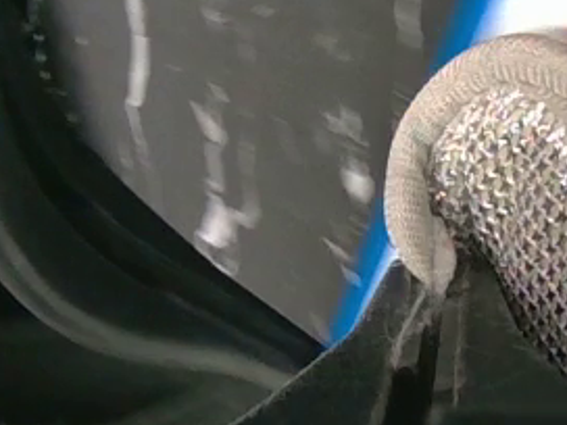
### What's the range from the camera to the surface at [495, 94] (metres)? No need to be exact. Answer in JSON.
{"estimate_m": 0.13}

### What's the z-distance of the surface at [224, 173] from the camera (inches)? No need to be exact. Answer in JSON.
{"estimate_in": 9}

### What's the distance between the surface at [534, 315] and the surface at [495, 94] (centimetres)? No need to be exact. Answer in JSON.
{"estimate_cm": 3}

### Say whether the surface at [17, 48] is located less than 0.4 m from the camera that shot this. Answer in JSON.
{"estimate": true}

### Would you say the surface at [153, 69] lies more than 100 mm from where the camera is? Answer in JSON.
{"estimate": true}

